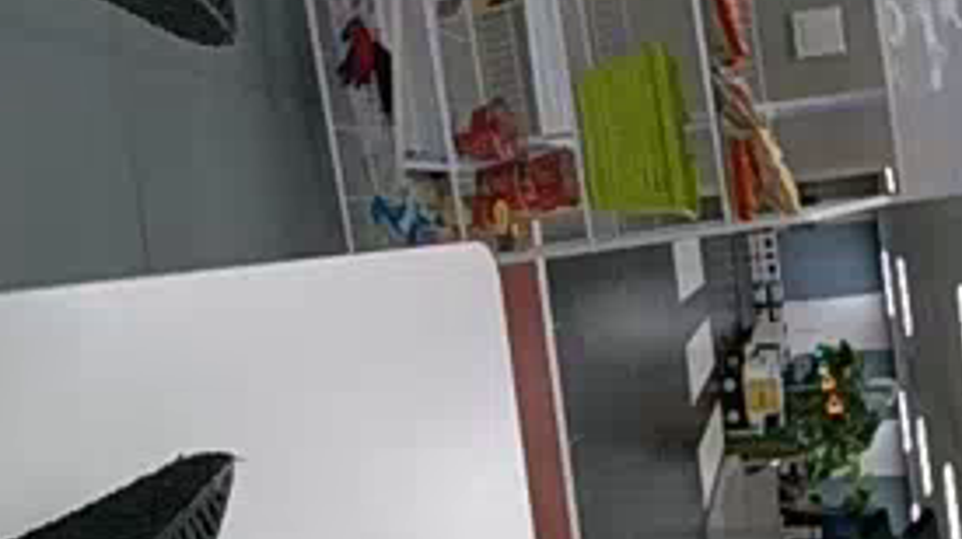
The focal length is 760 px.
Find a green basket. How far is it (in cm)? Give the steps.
Location: (638, 134)
Endpoints: (628, 55), (644, 215)
Span in the image = sqrt((644 - 628)^2 + (215 - 55)^2) = 161 px
Physical span: about 32.4 cm
Depth = focal length * physical span / span in the image = 760 * 32.4 / 161 = 152.9 cm
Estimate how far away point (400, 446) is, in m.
0.446
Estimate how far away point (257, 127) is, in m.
1.573
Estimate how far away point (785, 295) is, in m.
13.578
